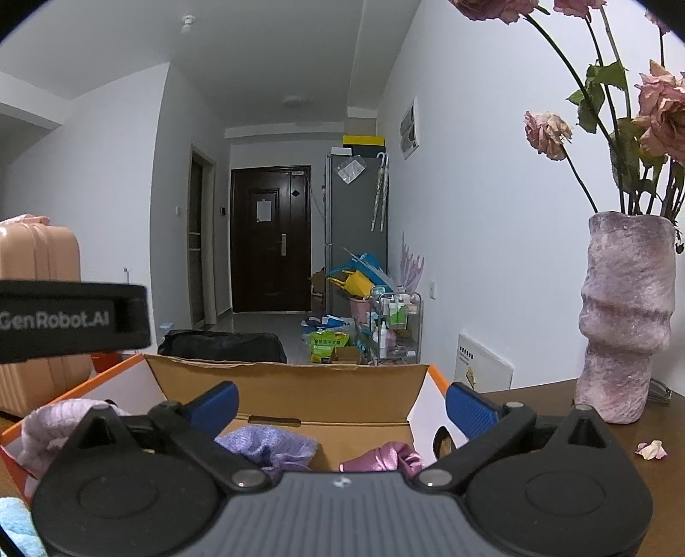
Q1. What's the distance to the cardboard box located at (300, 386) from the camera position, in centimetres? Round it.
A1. 32 centimetres.

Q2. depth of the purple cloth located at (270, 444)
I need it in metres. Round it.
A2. 0.20 metres.

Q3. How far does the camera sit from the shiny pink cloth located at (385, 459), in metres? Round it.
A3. 0.18 metres.

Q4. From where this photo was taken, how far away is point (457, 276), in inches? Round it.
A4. 52 inches.

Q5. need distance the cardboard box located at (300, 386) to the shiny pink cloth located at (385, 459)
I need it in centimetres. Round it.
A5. 15 centimetres.

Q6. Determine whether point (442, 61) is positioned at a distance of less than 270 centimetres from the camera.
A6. Yes.

